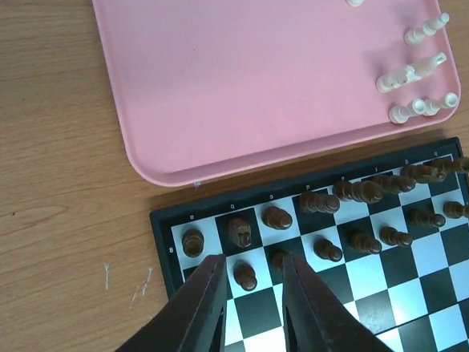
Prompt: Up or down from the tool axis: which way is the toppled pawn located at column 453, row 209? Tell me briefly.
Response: It's down.

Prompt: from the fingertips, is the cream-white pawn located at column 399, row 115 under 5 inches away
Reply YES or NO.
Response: NO

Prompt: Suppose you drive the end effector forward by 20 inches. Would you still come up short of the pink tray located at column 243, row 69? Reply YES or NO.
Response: NO

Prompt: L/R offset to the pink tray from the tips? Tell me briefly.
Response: 0.4 inches left, more or less.

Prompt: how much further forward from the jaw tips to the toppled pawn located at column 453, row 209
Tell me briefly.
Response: 6.2 inches or so.

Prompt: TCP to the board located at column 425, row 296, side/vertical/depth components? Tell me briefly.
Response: Go 5.8 inches right, 5.8 inches down and 4.9 inches forward.

